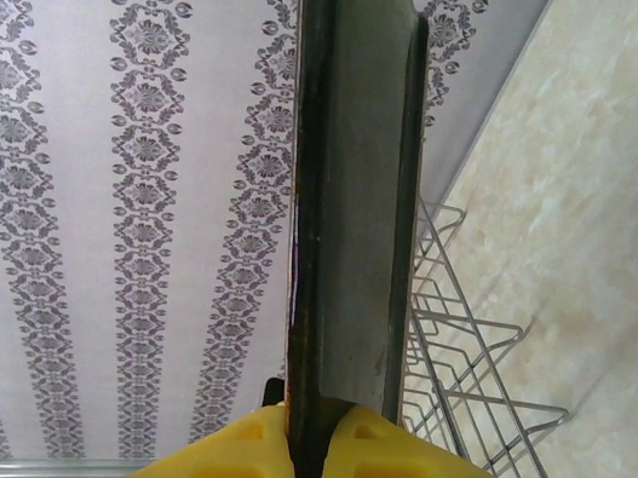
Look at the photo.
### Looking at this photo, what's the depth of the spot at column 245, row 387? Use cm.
83.3 centimetres.

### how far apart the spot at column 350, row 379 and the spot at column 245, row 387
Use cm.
78.9 centimetres.

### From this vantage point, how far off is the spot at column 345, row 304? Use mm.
90 millimetres.

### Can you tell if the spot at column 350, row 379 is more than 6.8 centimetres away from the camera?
Yes.

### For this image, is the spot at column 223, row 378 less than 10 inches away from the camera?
No.

